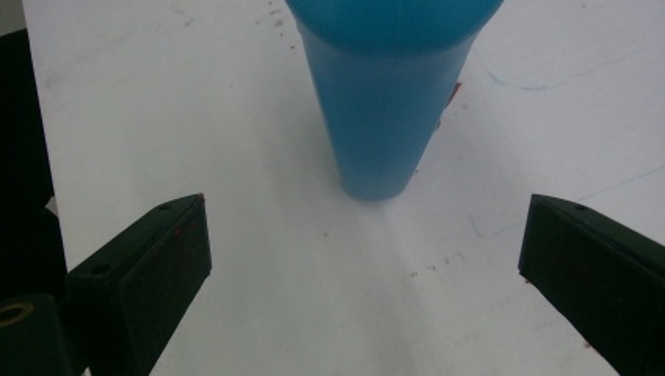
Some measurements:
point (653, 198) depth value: 19.8 cm
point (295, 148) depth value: 22.4 cm
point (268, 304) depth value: 20.3 cm
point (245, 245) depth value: 21.2 cm
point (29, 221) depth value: 36.3 cm
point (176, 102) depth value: 23.8 cm
